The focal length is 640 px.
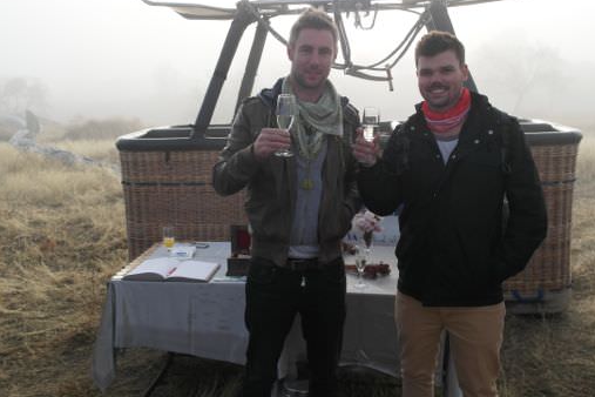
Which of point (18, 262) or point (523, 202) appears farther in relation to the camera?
point (18, 262)

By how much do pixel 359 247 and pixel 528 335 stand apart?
1757 millimetres

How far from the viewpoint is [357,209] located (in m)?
2.54

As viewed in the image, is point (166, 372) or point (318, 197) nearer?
point (318, 197)

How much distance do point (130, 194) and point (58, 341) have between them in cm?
117

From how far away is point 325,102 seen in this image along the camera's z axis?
242 cm

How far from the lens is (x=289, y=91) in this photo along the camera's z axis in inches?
95.2

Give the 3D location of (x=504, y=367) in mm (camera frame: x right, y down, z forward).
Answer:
(1260, 1027, 3933)

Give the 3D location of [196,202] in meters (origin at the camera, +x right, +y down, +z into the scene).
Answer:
(-0.76, 0.03, 4.79)

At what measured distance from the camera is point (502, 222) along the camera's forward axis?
93.3 inches

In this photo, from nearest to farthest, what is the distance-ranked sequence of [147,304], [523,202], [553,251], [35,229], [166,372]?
[523,202] → [147,304] → [166,372] → [553,251] → [35,229]

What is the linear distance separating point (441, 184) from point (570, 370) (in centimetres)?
226

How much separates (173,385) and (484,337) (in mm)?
2027

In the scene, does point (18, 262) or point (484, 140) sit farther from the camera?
point (18, 262)

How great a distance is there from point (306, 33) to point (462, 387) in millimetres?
1431

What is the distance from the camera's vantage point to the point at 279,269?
2414 mm

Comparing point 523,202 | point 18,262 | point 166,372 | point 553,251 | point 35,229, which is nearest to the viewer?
point 523,202

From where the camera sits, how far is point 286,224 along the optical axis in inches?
94.2

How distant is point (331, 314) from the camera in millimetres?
2490

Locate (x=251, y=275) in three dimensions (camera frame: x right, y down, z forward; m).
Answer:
(-0.18, 0.30, 2.47)

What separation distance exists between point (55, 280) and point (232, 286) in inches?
132

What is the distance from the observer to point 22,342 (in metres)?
4.44

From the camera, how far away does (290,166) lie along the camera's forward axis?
238cm
